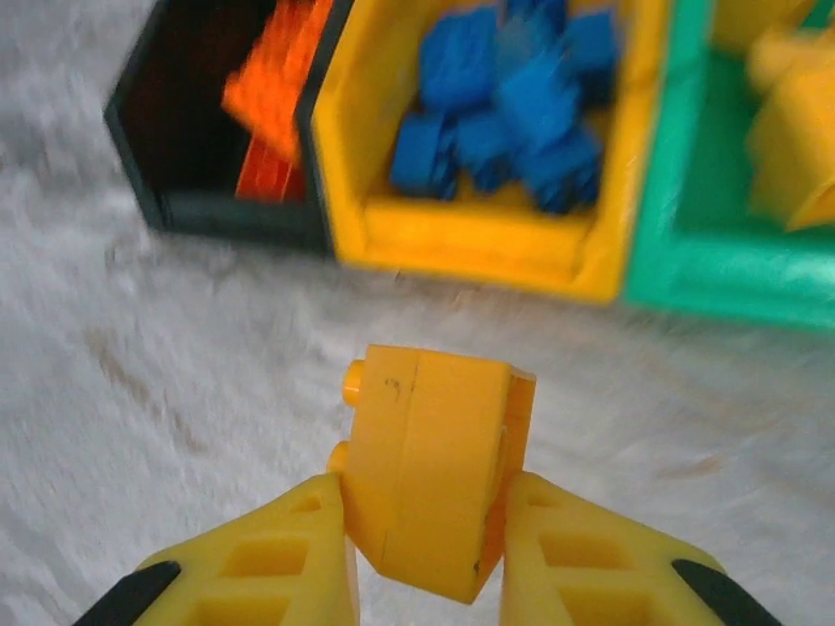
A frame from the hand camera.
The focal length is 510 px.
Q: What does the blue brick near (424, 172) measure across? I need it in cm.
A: 2.7 centimeters.
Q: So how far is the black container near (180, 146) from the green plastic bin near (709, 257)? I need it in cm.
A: 25.5 centimeters.
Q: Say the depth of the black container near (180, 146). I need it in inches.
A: 10.6 inches.
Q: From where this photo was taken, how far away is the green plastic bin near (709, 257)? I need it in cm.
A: 16.7 centimeters.
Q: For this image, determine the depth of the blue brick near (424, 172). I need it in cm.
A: 22.6 centimeters.
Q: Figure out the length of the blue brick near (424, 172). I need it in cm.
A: 3.9 centimeters.
